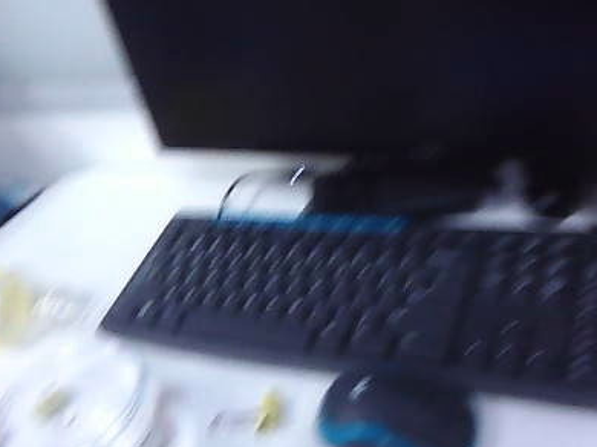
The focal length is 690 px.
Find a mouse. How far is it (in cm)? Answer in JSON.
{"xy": [406, 418], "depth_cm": 40.2}
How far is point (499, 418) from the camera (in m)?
0.423
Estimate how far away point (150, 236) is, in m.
0.703
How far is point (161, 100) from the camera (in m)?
0.621
